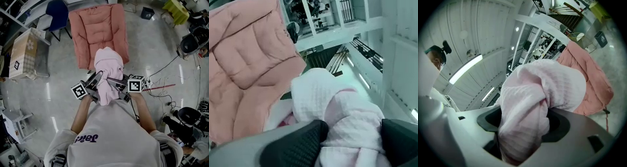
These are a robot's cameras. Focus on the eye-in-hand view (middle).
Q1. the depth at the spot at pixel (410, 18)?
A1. 1.04m

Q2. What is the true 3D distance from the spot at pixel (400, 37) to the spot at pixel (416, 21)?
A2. 0.56m

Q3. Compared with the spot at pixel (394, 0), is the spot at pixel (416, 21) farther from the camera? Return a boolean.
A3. false

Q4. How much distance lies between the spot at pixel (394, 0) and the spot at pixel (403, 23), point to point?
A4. 0.55m

